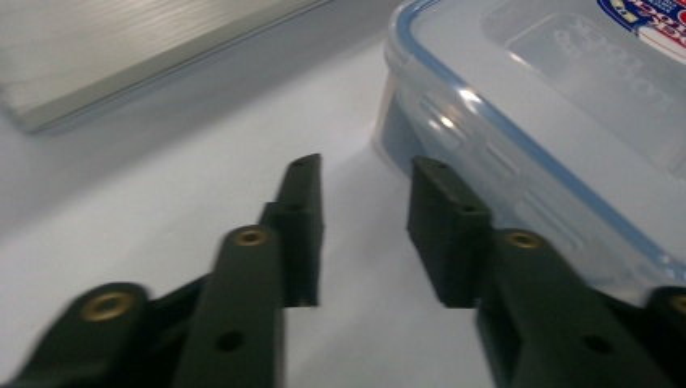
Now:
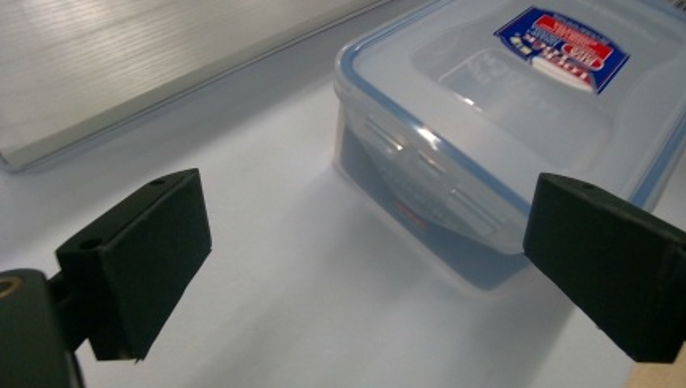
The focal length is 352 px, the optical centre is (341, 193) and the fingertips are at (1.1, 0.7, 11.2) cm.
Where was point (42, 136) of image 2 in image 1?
[58, 95]
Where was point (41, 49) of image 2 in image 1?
out of view
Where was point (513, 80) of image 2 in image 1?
[612, 56]
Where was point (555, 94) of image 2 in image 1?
[667, 78]
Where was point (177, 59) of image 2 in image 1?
[204, 11]
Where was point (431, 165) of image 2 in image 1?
[501, 161]
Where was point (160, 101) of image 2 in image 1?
[185, 60]
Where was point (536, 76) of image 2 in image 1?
[643, 53]
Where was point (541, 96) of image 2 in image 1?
[647, 79]
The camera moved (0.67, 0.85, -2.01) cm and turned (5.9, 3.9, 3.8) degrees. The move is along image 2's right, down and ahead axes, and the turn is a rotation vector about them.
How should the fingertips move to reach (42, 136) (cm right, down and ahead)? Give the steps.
Match in image 1: (58, 95)
Lens distortion: small
With the camera's turn undone = (58, 95) rotated by (-5.9, -3.9, -3.8) degrees = (18, 149)
Parallax in x = 18 - 42 = -24 px
Pixels from centre = 18 - 341 = -323 px
Depth = (focal length * move right - pixels from centre * move ahead) / parallax = (352 * 0.67 - (-323) * (-2.01)) / (-24) = (235.84 - 649.23) / (-24) = -413.39 / (-24) = 17.2 cm
Right of the camera: about -14.8 cm
Down from the camera: about -2.8 cm
From the fingertips = (right, down, depth) - fingertips = (-14.8, -2.8, 17.2) - (1.1, 0.7, 11.2) = (-15.9, -3.5, 6.0) cm
Would closing now pinch that exact spot? no
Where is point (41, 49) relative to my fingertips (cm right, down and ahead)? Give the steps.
Match in image 1: out of view, so can't triangulate
Depth by eye: about 20.0 cm
Right of the camera: about -17.3 cm
Down from the camera: about -8.3 cm
From the fingertips = (right, down, depth) - fingertips = (-17.3, -8.3, 20.0) - (1.1, 0.7, 11.2) = (-18.4, -9.0, 8.8) cm
Would closing now pinch that exact spot? no
